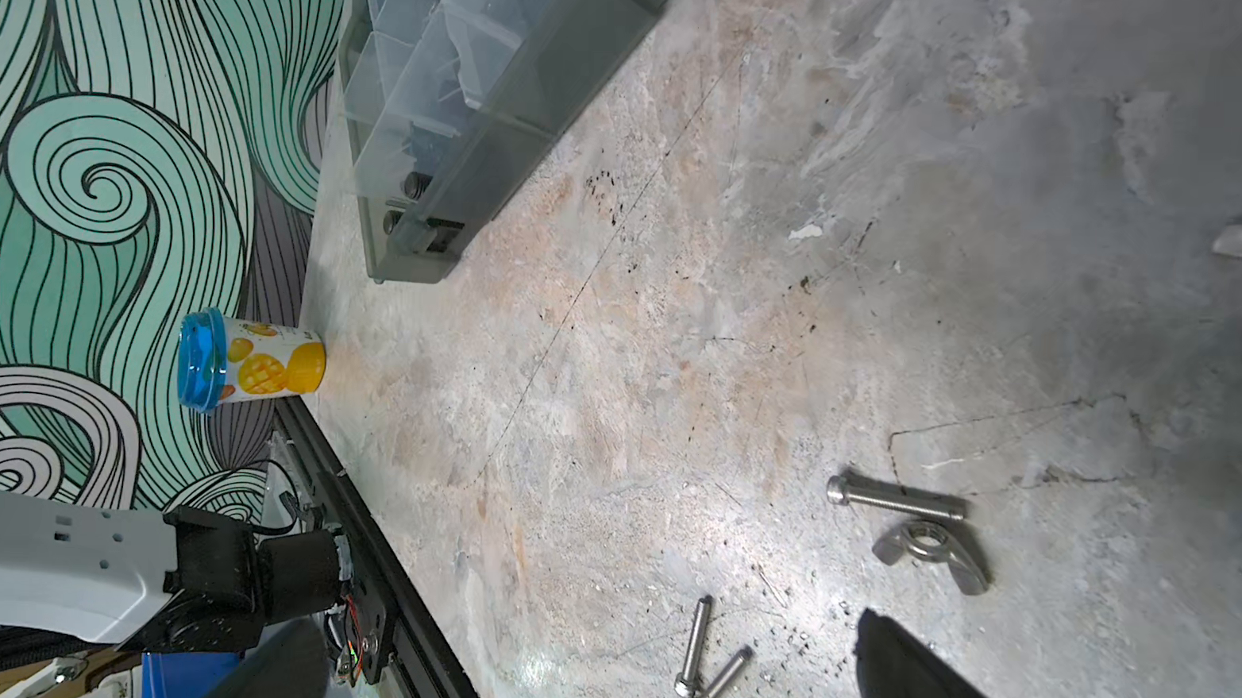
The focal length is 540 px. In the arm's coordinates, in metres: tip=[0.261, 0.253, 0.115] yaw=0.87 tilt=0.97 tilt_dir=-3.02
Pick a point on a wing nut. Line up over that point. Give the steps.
Wing nut: pixel (930, 545)
Going straight down, the gripper lands at: (837, 549)
Offset right in the picture ≈ 0.027 m
Offset up in the picture ≈ 0.006 m
Picture right, in the arm's axes = (cos(yaw), sin(yaw)) = (cos(0.87), sin(0.87)) = (0.645, 0.764)
Picture up, in the arm's axes = (-sin(yaw), cos(yaw)) = (-0.764, 0.645)
Move = offset right × picture right + offset up × picture up = 0.027 × (0.645, 0.764) + 0.006 × (-0.764, 0.645) = (0.013, 0.024) m
Goal = tip + move = (0.261, 0.253) + (0.013, 0.024) = (0.274, 0.277) m
Length of the move = √(0.013² + 0.024²) = 0.027 m
Lined up before moving (within 0.02 m)? 0.027 ≥ 0.02, so no
